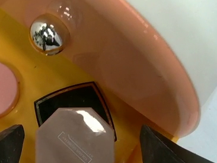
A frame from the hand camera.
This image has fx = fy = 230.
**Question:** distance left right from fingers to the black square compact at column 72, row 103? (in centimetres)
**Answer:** 1.2 cm to the left

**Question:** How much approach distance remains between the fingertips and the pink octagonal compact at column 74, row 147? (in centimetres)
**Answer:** 0.9 cm

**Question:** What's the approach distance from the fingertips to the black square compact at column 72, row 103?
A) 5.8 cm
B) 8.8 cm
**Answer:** A

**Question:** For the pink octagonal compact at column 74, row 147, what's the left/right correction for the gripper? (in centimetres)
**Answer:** 0.7 cm to the left

